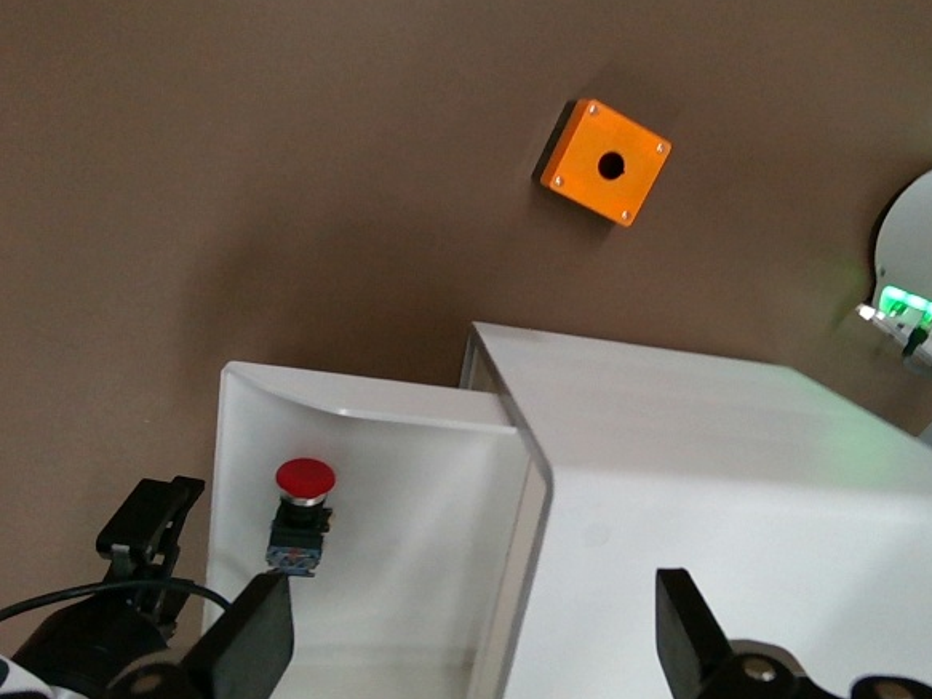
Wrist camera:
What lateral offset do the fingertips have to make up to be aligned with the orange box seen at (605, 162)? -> 87 millimetres to the right
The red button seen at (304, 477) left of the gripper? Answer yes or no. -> Yes
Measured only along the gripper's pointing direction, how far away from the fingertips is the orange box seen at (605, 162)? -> 357 millimetres
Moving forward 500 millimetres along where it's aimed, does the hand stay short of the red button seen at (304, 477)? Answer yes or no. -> No
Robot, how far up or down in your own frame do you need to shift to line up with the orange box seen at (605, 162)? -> 176 millimetres up
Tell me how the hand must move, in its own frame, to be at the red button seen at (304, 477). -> 127 millimetres to the left, then 49 millimetres down, then 244 millimetres forward
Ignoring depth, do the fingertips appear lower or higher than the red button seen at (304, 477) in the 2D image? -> Lower
